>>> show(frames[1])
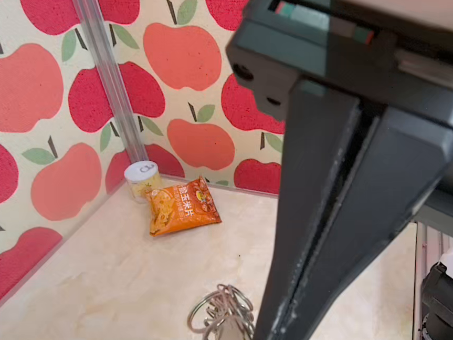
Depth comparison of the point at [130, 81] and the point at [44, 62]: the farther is the point at [130, 81].
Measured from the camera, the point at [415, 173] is 0.08 m away.
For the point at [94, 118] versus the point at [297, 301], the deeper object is the point at [94, 118].
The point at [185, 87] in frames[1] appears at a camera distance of 0.85 m.
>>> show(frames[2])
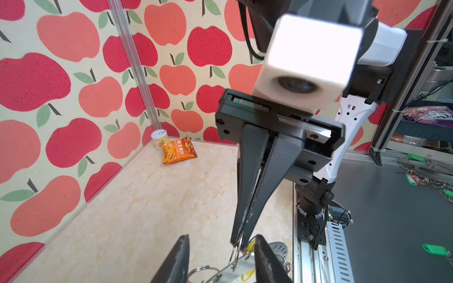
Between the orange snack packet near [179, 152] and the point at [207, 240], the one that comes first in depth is the point at [207, 240].
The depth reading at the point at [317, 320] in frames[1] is 0.09 m.
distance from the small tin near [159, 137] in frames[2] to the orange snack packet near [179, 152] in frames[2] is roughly 0.14 m
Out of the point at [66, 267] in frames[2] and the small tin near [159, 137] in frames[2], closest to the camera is the point at [66, 267] in frames[2].
